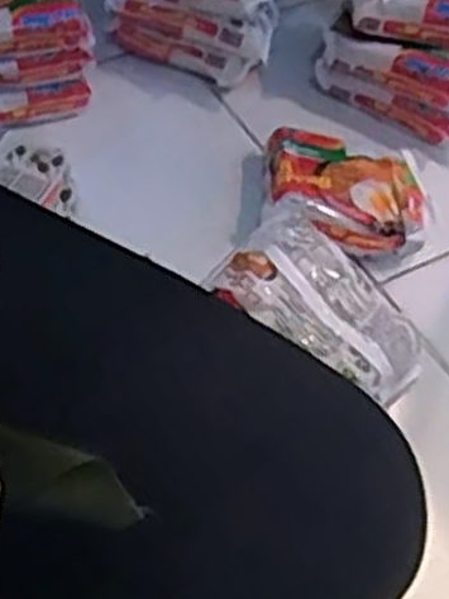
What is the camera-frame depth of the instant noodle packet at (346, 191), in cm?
76.7
